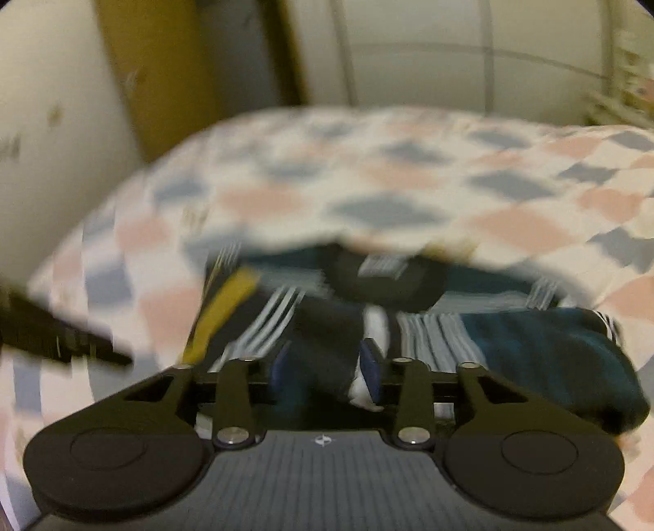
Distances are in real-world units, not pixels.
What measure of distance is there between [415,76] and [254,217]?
158.3 centimetres

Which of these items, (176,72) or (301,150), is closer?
(301,150)

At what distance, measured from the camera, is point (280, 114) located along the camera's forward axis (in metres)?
1.121

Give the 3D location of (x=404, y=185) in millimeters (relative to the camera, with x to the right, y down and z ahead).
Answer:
(156, -176, 565)

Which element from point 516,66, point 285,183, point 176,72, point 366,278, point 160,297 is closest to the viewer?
point 366,278

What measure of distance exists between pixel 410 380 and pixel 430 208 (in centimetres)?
47.0

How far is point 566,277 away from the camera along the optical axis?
33.6 centimetres

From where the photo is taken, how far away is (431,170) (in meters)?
0.598

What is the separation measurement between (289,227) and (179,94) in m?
1.909

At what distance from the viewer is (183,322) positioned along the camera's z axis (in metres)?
0.412

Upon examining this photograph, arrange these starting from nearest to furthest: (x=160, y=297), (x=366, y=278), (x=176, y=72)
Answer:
1. (x=366, y=278)
2. (x=160, y=297)
3. (x=176, y=72)

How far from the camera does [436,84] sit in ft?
4.864

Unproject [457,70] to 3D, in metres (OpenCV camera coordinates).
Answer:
(0.782, -1.204, 1.374)

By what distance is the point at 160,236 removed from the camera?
0.565 m

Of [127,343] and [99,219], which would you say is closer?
[127,343]

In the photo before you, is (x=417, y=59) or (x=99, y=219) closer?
(x=99, y=219)

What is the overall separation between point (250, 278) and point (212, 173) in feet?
1.304

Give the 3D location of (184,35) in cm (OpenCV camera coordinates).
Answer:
(-103.2, -178.0, 156.4)

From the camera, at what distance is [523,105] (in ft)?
4.380

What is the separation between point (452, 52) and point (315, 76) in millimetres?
889

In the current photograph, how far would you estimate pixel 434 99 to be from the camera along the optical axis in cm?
155.5

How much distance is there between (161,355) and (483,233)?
510mm

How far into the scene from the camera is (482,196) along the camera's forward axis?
0.499 meters
